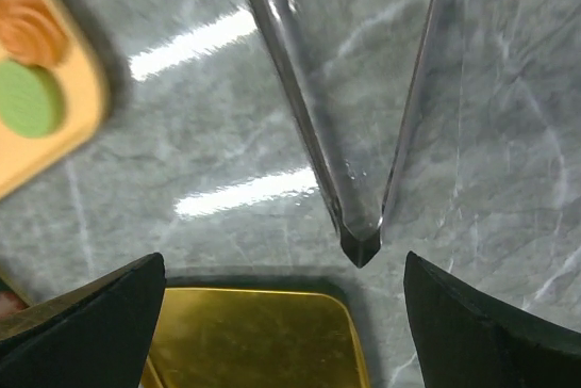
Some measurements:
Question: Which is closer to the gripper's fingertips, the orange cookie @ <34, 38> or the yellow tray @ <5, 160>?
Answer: the orange cookie

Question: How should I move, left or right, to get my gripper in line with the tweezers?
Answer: right

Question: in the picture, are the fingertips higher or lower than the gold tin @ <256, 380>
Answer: higher

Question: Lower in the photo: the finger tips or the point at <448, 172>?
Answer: the finger tips

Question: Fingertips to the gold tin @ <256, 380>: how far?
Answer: 190 millimeters

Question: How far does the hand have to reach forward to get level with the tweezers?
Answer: 53 millimeters

